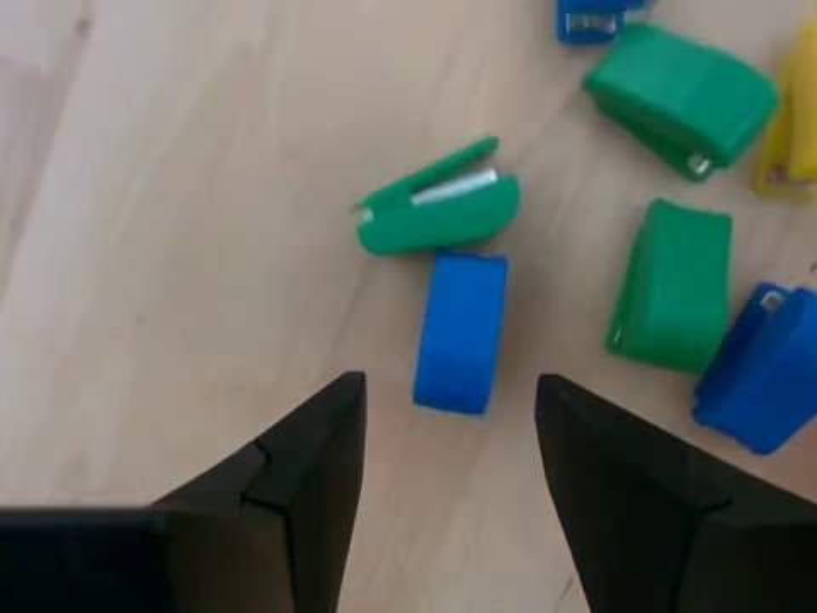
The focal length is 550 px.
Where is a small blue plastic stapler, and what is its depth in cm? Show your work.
Pixel: (462, 332)
Opposite edges: (449, 411), (471, 255)
Apparent size = sqrt((471 - 449)^2 + (411 - 255)^2) = 158 px
Real size ≈ 3.7 cm
Distance from the camera = focal length * real size / apparent size = 550 * 3.7 / 158 = 12.9 cm
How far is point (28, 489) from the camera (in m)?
0.161
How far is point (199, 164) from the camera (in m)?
0.149
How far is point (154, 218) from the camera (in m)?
0.151
